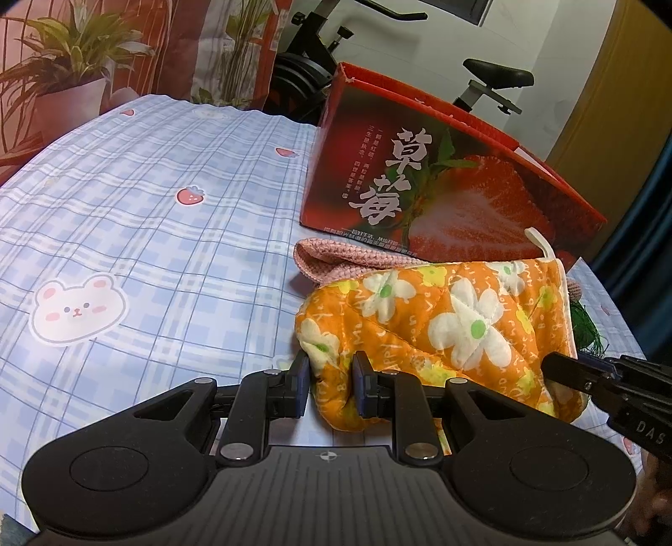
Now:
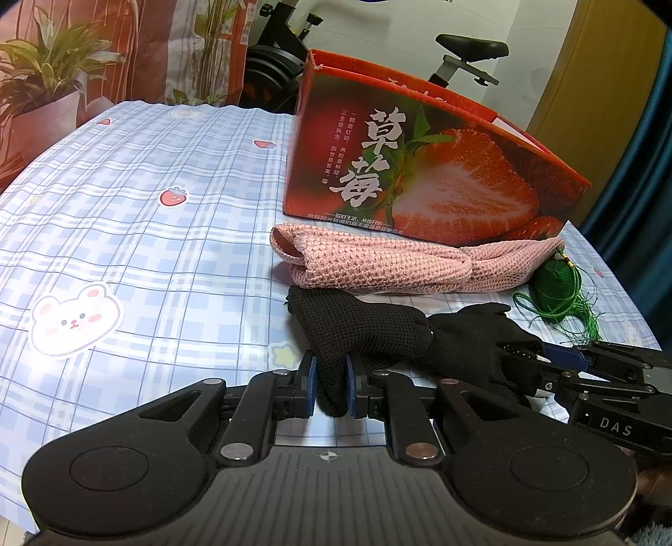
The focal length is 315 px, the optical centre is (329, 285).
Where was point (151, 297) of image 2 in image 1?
[159, 295]
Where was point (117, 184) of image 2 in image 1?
[135, 176]
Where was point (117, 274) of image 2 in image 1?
[126, 268]
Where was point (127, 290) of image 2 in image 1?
[134, 285]
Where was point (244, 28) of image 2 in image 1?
[275, 34]
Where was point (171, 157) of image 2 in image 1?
[191, 156]
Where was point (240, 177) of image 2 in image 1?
[259, 183]
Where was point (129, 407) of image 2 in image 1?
[126, 406]
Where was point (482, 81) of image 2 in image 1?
[505, 109]
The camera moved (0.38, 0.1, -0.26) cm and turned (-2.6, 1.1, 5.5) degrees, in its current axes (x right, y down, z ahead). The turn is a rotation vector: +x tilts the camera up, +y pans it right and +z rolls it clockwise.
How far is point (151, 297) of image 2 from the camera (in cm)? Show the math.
In image 1: (159, 295)
Lens distortion: too large to triangulate
Estimated depth ~ 17.2 cm
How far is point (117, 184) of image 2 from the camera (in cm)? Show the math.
In image 1: (135, 176)
Lens distortion: too large to triangulate
Estimated depth ~ 24.0 cm
